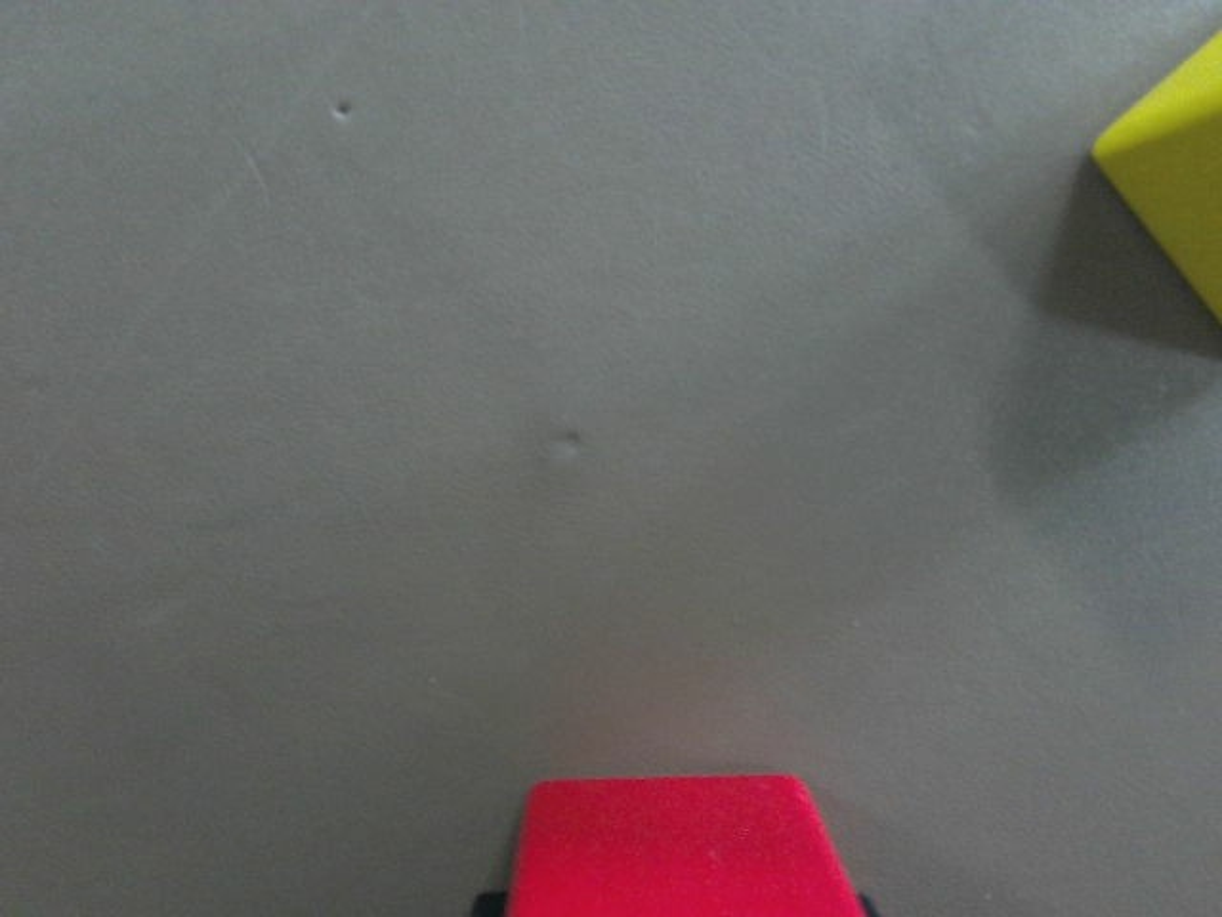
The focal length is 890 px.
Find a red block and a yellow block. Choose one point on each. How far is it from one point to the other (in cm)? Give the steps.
Red block: pixel (655, 845), depth: about 13.6 cm
Yellow block: pixel (1159, 153), depth: about 13.1 cm
Difference in the image plane: about 12.8 cm
Depth difference = 13.6 - 13.1 = 0.5 cm
Straight-line distance = sqrt(difference in the image plane^2 + depth difference^2) = sqrt(12.8^2 + 0.5^2) = 12.8 cm
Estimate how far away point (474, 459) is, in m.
0.151
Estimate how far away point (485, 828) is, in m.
0.159
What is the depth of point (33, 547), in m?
0.151
